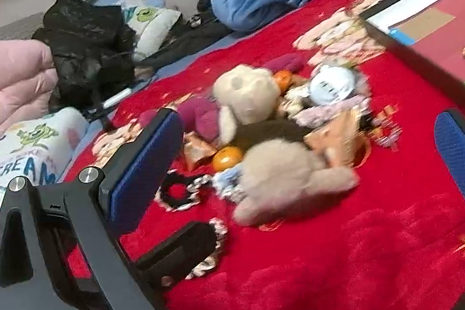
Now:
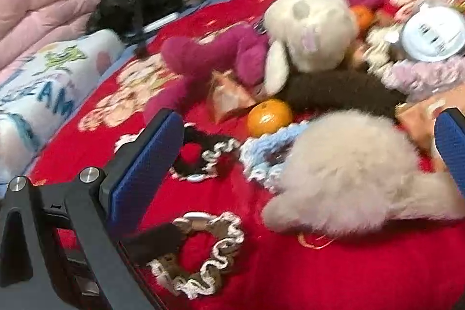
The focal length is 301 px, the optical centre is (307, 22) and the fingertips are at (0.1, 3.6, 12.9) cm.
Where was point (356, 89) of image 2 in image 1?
[282, 130]
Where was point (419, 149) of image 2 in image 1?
[320, 155]
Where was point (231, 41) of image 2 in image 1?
[189, 109]
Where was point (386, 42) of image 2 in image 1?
[299, 96]
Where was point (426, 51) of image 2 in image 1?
[326, 98]
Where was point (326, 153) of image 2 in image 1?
[261, 163]
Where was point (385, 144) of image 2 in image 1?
[292, 153]
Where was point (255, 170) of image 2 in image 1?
[225, 190]
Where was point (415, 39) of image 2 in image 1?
[318, 91]
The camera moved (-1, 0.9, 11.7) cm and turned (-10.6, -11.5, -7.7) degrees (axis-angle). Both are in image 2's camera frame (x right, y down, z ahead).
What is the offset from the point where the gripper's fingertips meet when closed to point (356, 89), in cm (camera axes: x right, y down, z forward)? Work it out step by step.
Same point in image 1: (282, 130)
Lens distortion: too large to triangulate
Depth by eye: about 21.7 cm
Right of the camera = (x - centre x) * depth / focal length = (356 - 307) * 21.7 / 301 = 3.5 cm
Down from the camera = (y - centre y) * depth / focal length = (89 - 22) * 21.7 / 301 = 4.8 cm
Offset = (right, down, depth) - fingertips = (3.5, 4.8, 21.7) - (0.1, 3.6, 12.9) = (3.4, 1.2, 8.8) cm
If I closed now, would that point be between the fingertips? no
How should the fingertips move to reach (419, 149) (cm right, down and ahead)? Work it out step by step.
Same point in image 1: (320, 155)
Lens distortion: too large to triangulate
Depth by eye: about 15.6 cm
Right of the camera: about 6.5 cm
Down from the camera: about 7.4 cm
Offset = (right, down, depth) - fingertips = (6.5, 7.4, 15.6) - (0.1, 3.6, 12.9) = (6.4, 3.8, 2.7) cm
If I closed now, would that point be between the fingertips? no
